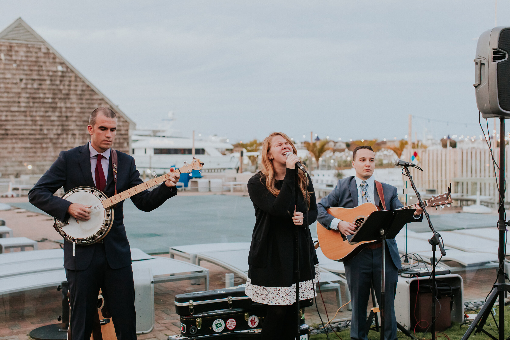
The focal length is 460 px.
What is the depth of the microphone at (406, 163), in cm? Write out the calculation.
Edge pixels: (394, 161), (416, 165)
True size across the view ≈ 16.2 cm
Size in the image = sqrt((416 - 394)^2 + (165 - 161)^2) = 22 px
Distance = focal length * true size / size in the image = 460 * 16.2 / 22 = 338.7 cm
